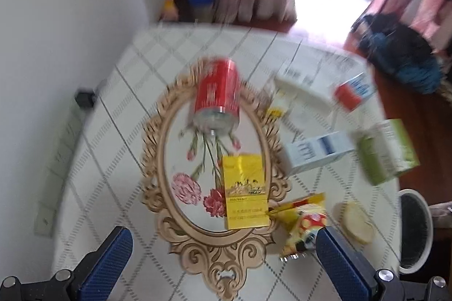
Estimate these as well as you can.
Q1. Viewed in portrait after an anticlockwise quarter-turn, does the green box seen at (386, 151) lie toward the top or bottom?
A1. Top.

Q2. If the arm picks up objects in order from the left of the image to the right, which does it grab first, the yellow snack packet seen at (301, 220) or the red can seen at (217, 94)?
A2. The red can.

Q3. Tapping the red-blue carton seen at (354, 92) on its left edge sends it which way, away from the centre or toward the centre of the image?
A3. Away from the centre.

Q4. In standard image coordinates, where y grows downward, which of the red can seen at (217, 94) or the yellow snack packet seen at (301, 220) has the smaller y value?
A4. The red can.

Q5. Suppose another picture is butted against this photo's left edge. Is the green box seen at (386, 151) nearer that shared border than the opposite edge?
A5. No.

